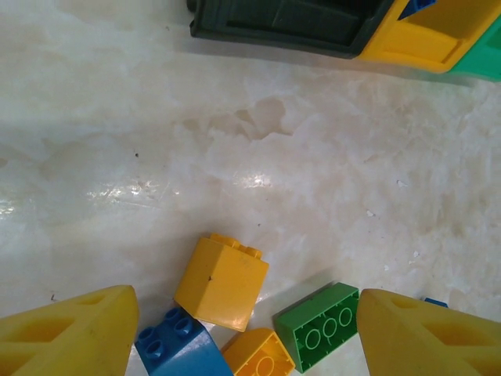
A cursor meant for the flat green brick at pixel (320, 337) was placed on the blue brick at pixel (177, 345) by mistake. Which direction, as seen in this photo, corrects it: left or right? Right.
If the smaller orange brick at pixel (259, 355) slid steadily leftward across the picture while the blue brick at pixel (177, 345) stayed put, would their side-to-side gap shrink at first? Yes.
